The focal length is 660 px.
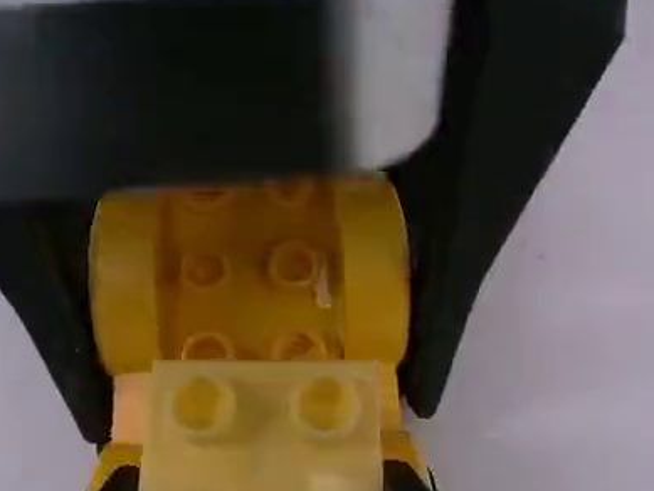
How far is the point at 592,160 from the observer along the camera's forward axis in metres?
0.17

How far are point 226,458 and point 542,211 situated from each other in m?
0.10

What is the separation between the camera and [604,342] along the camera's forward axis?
0.15 metres

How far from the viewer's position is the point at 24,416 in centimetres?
13.3

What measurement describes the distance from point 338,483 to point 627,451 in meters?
0.08

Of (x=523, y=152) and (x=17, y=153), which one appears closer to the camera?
(x=17, y=153)

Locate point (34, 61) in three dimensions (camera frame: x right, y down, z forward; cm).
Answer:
(-1.5, -1.0, 3.3)

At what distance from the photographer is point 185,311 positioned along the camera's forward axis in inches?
3.91

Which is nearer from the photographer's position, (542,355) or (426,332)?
(426,332)

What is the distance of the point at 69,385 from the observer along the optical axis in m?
0.12

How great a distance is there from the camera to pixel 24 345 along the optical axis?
13.9 centimetres

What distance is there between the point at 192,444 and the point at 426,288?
0.147 ft

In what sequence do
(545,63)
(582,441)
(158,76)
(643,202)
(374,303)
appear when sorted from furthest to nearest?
(643,202) → (582,441) → (374,303) → (545,63) → (158,76)

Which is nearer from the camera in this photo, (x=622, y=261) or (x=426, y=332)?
(x=426, y=332)

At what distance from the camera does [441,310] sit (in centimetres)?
10.8

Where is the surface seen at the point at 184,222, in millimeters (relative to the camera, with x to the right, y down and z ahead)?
(-22, -3, 100)

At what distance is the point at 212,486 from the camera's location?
0.270 feet

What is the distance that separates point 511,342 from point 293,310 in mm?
65

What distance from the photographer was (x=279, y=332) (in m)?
0.10

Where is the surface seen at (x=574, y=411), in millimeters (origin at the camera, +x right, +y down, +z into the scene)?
(51, 35, 142)

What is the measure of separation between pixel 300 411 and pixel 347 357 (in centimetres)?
1.4

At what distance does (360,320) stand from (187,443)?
0.03 m

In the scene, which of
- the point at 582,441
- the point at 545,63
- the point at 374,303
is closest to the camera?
the point at 545,63
